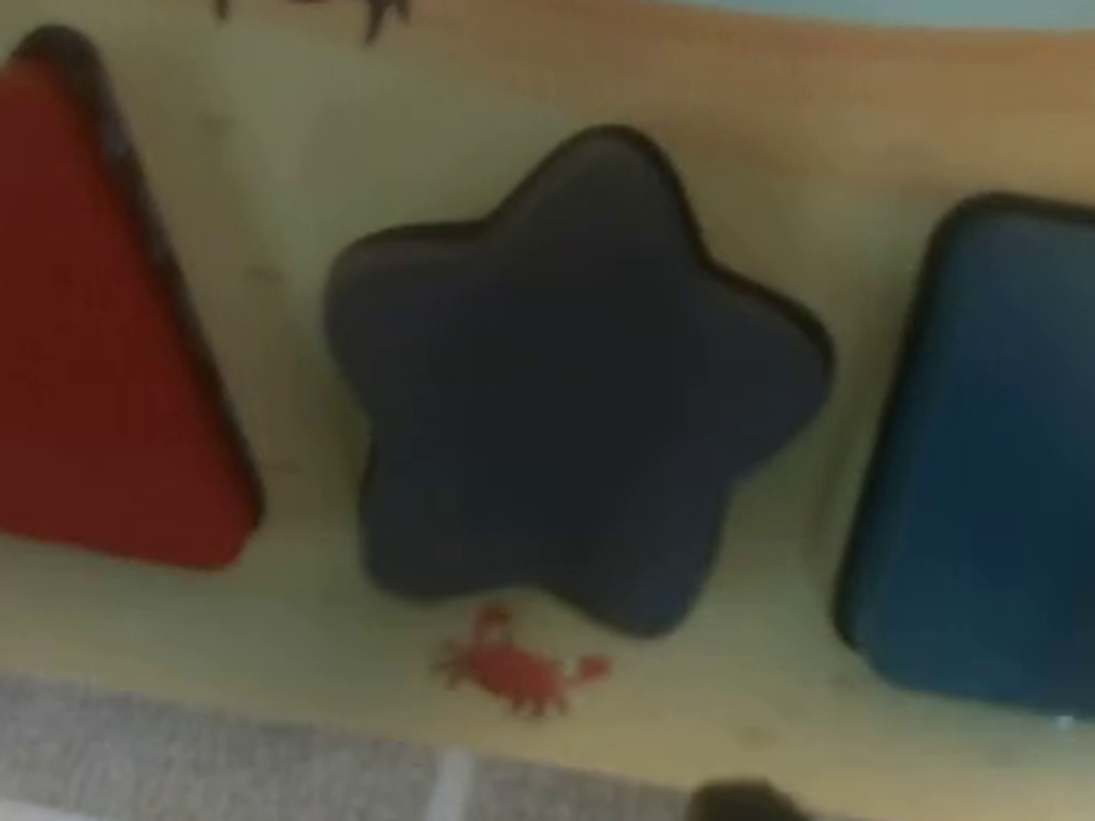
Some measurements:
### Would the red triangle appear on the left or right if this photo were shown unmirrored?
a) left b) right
a) left

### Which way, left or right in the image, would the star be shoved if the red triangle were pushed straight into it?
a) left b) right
b) right

